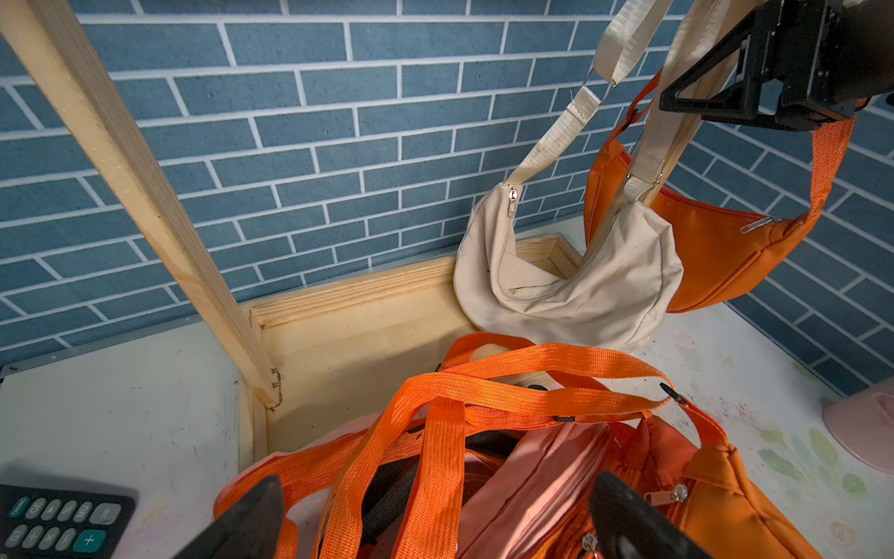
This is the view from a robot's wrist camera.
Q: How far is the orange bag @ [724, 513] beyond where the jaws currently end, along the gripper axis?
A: 0.048 meters
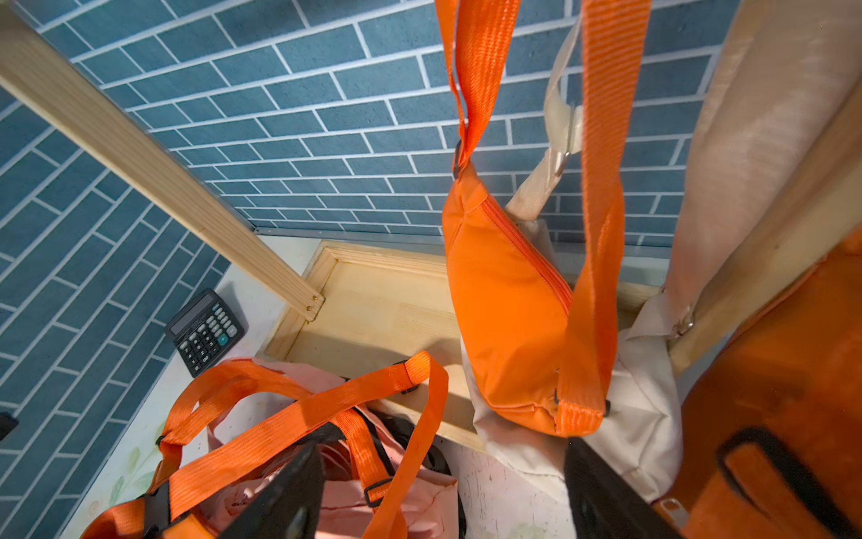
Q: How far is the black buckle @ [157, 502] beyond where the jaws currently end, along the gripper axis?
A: 0.118 meters
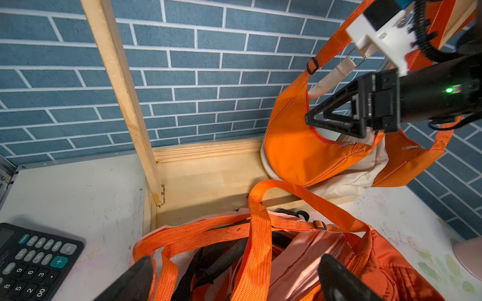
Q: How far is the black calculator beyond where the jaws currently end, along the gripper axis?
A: 0.133 meters
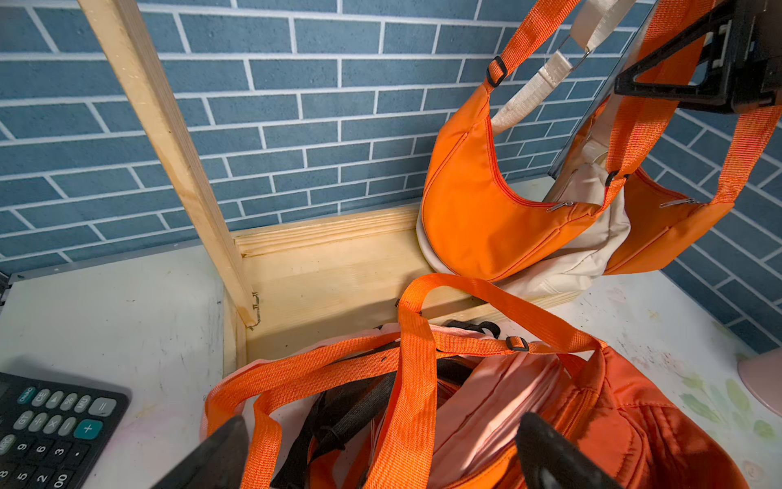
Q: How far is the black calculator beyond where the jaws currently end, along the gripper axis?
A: 0.129 meters
